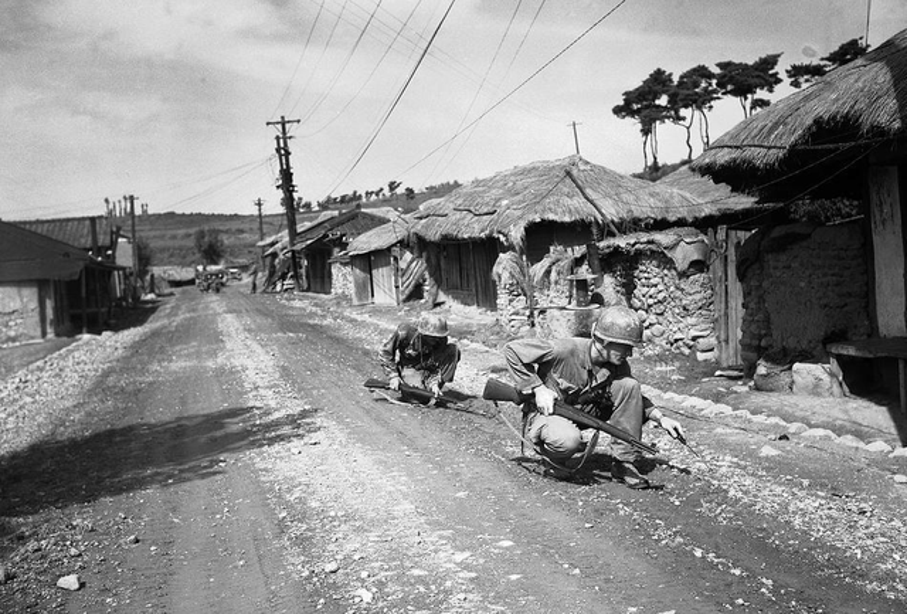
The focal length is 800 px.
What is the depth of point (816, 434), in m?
7.852
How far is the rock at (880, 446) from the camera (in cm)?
723.2
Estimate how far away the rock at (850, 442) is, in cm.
758.6
